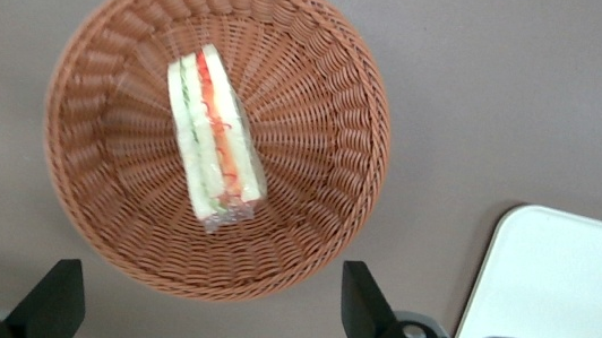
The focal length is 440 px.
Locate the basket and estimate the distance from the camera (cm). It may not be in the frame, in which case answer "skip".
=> (330, 190), 41 centimeters
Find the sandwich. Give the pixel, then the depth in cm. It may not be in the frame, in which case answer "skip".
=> (209, 141), 32 centimeters
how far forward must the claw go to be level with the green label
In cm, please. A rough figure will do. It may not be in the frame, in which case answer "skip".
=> skip
